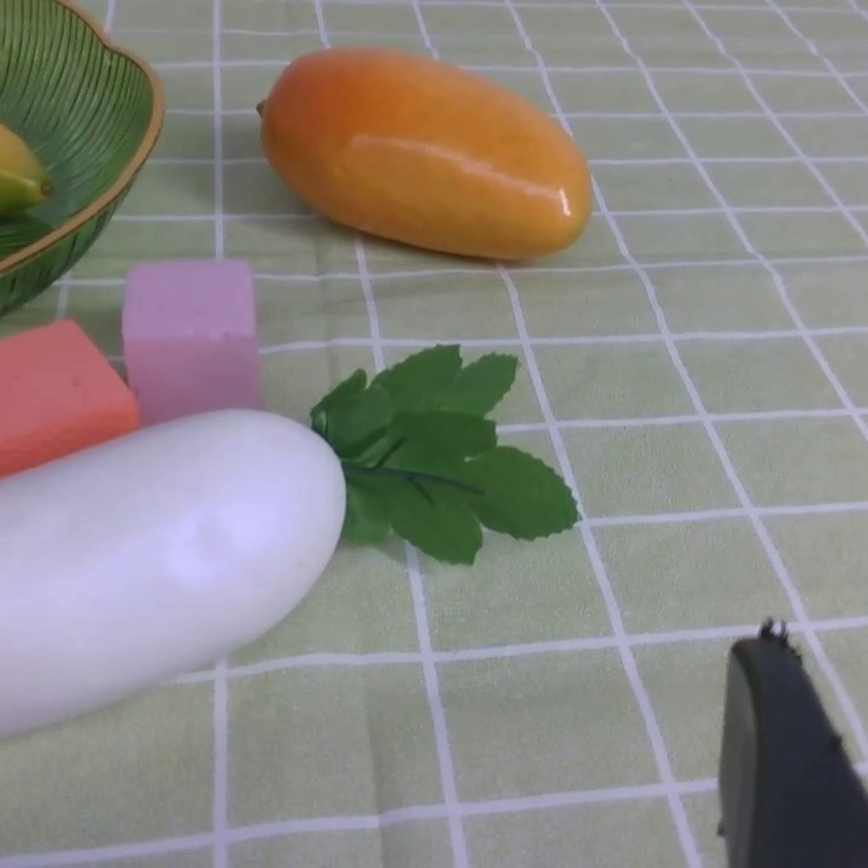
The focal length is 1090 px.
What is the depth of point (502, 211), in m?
0.360
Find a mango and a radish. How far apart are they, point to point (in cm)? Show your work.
Mango: pixel (424, 150), depth ≈ 35.4 cm
Radish: pixel (28, 579), depth ≈ 20.3 cm
Offset in the image plane ≈ 14.0 cm
Depth offset = 35.4 - 20.3 = 15.1 cm
Total distance = √(offset in the image plane² + depth offset²) = √(14.0² + 15.1²) = 20.6 cm
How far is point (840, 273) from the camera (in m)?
0.396
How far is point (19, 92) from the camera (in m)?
0.421
